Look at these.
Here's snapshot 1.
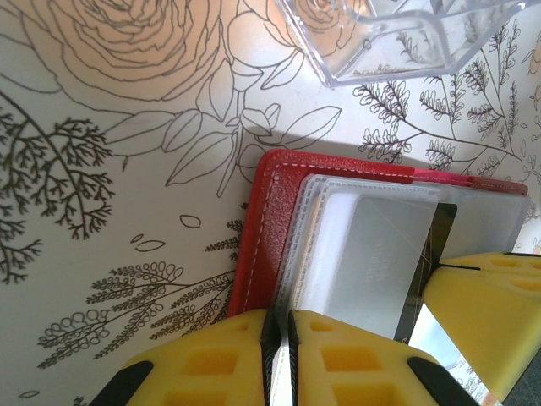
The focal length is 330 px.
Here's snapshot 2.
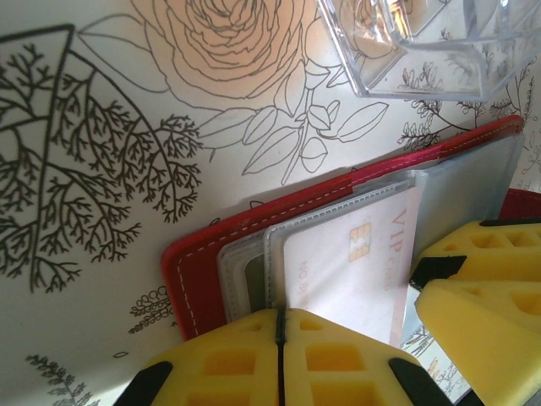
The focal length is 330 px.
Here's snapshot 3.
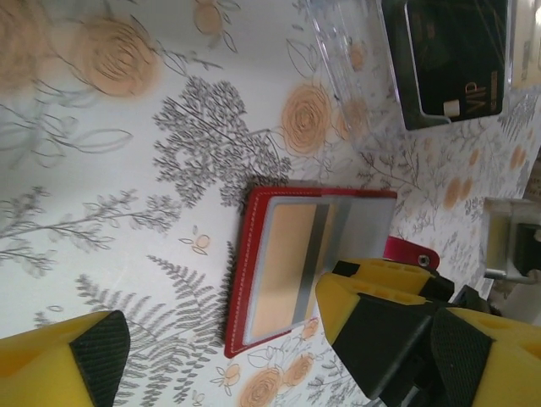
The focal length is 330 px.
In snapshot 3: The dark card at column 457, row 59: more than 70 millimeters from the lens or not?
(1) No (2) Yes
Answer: 2
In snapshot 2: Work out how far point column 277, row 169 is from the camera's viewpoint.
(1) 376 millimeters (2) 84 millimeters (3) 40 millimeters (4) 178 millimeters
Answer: 2
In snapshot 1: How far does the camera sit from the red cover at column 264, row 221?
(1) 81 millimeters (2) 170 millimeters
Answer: 1
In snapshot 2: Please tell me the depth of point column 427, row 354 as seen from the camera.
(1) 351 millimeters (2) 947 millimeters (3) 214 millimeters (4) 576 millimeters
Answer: 3
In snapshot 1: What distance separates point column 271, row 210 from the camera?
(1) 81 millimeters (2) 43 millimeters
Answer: 1
